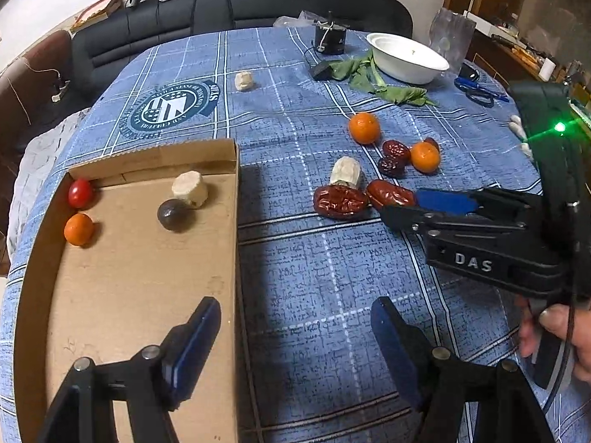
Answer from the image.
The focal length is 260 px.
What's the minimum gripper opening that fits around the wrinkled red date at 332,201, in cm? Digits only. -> 2.7
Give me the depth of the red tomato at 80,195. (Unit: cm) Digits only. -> 19.4
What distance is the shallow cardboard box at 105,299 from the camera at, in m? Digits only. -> 0.163
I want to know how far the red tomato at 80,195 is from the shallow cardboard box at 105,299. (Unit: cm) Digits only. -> 11.6
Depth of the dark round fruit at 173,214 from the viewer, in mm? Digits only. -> 186
